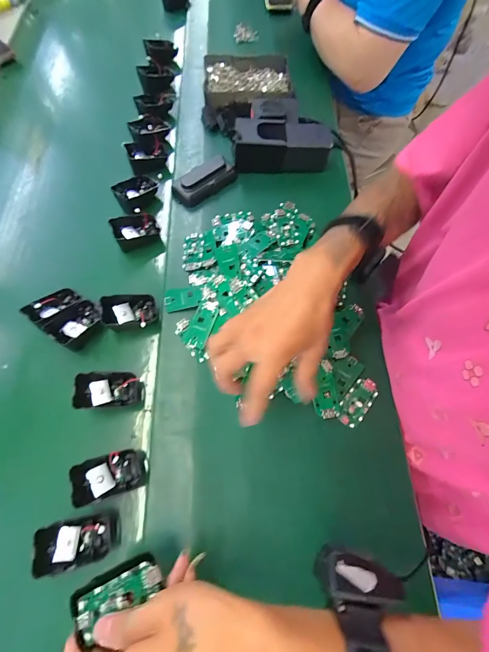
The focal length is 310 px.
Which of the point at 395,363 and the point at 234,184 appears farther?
the point at 234,184

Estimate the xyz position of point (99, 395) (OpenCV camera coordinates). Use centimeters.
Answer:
(-17.6, 8.4, 38.0)

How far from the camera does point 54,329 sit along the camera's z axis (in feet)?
1.312

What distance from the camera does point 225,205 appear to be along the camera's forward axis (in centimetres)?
52.1

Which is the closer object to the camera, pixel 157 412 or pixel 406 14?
pixel 157 412

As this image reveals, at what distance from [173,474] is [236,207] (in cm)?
41.2

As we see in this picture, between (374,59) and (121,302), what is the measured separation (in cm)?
62.3

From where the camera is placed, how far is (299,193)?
0.551 meters

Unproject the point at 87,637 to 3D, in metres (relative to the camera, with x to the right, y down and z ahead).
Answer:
(-0.122, 0.242, 0.244)

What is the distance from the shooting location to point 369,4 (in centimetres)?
53.7

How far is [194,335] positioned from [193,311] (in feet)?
0.131

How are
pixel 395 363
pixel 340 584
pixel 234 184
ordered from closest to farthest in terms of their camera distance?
pixel 340 584
pixel 395 363
pixel 234 184

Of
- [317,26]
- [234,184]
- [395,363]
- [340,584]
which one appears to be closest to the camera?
[340,584]

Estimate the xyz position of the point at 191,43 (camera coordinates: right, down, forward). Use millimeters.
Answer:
(-120, -643, 713)

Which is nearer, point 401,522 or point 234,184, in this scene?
point 401,522

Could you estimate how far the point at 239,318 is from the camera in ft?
1.048

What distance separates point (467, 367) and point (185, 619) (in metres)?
0.282

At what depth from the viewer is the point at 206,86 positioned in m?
0.571

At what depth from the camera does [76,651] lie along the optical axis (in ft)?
0.763

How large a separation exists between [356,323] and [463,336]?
174 millimetres

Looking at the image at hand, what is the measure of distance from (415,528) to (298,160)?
0.565m

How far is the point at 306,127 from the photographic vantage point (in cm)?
52.9

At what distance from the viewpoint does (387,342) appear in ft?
1.277
